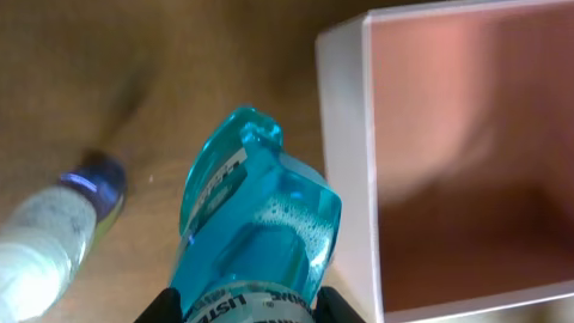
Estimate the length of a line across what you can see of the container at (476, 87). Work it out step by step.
Actual span ≈ 19.5 cm
Opposite edges: (470, 0), (503, 306)
Span in pixels = √((503 - 470)² + (306 - 0)²) = 308 px
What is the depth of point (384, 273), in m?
0.309
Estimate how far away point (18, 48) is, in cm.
27.3
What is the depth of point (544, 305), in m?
0.371
